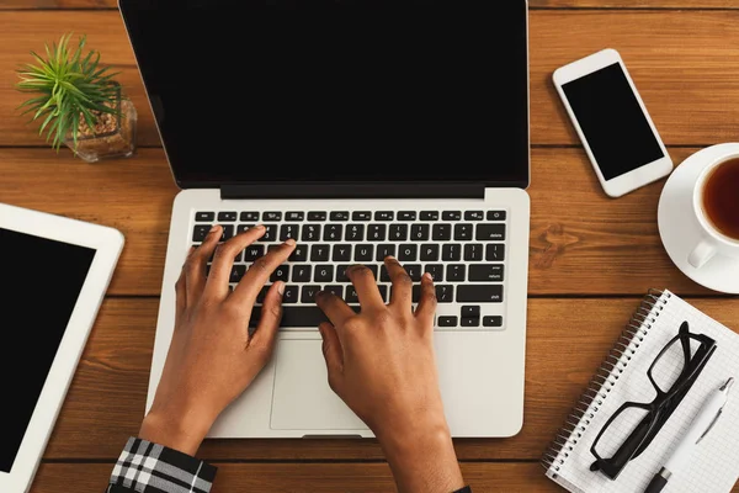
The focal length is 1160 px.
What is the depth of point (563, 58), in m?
1.064
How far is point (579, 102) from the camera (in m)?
1.041
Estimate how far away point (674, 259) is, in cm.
98.8
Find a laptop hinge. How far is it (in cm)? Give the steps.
Pixel: (351, 190)
Edge pixels: (221, 190), (484, 190)
Span in the image = 484 - 221 = 263 px
True span ~ 23.2 cm
Distance = focal length * true span / span in the image = 1160 * 23.2 / 263 = 102.3 cm
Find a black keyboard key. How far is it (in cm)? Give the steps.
Pixel: (479, 293)
Edge pixels: (457, 293), (501, 293)
Span in the image = 501 - 457 = 44 px
True span ~ 3.8 cm
Distance = focal length * true span / span in the image = 1160 * 3.8 / 44 = 100.2 cm
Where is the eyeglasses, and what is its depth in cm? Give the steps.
Pixel: (657, 411)
Edge pixels: (600, 471), (703, 335)
Span in the image = sqrt((703 - 600)**2 + (471 - 335)**2) = 171 px
True span ~ 13.9 cm
Distance = focal length * true span / span in the image = 1160 * 13.9 / 171 = 94.3 cm
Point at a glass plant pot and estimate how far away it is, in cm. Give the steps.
Pixel: (109, 138)
Edge pixels: (79, 157), (136, 118)
Span in the image = sqrt((136 - 79)**2 + (157 - 118)**2) = 69 px
True span ~ 6.2 cm
Distance = focal length * true span / span in the image = 1160 * 6.2 / 69 = 104.2 cm
